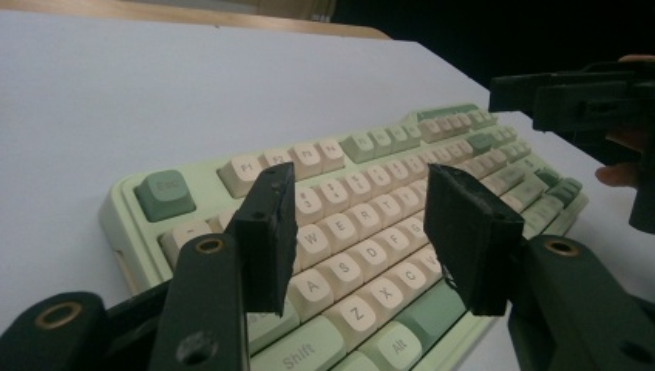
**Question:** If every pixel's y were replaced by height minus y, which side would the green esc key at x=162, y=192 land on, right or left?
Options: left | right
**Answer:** left

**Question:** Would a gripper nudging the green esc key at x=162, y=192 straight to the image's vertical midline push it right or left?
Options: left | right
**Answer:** right

